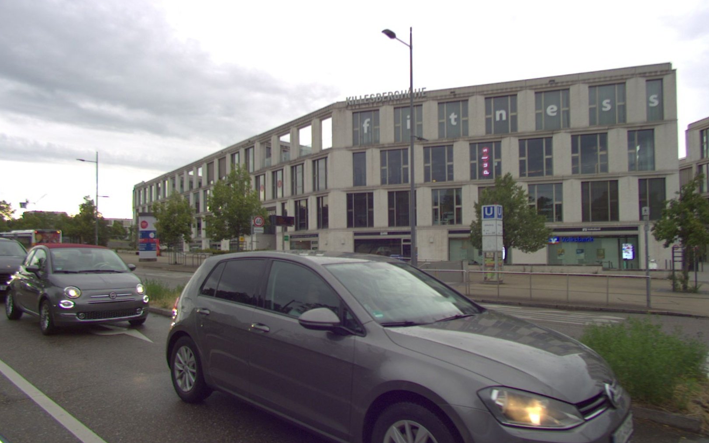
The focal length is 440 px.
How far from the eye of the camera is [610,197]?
36.7 m

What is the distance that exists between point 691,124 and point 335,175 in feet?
144

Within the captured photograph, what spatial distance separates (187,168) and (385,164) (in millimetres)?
45182

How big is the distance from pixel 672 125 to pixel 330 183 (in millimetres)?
29382

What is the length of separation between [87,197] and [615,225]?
5261 cm

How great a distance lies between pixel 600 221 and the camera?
36.7 meters

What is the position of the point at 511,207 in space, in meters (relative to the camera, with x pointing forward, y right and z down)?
(30.64, 10.97, -0.94)

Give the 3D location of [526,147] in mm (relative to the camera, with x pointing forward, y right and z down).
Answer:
(38777, 15185, -6303)

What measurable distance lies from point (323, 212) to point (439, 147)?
43.6 feet

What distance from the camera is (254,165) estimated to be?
56.3 metres

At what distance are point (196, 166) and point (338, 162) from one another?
120 ft

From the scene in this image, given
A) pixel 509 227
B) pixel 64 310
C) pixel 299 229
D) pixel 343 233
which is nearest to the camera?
pixel 64 310

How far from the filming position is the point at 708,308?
13004 millimetres

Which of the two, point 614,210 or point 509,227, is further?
point 614,210

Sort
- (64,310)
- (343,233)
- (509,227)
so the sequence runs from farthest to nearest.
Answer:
(343,233), (509,227), (64,310)

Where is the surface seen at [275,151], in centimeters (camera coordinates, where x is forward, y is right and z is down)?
(5241, -946, -818)

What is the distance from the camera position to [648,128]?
3590 cm

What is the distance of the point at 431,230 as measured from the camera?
40.4 metres

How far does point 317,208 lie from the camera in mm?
46207

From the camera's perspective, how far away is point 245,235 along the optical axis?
28.2 meters

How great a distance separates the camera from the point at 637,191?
35.8 metres

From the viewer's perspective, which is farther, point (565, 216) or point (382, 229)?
point (382, 229)

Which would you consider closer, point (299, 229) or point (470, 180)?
point (470, 180)
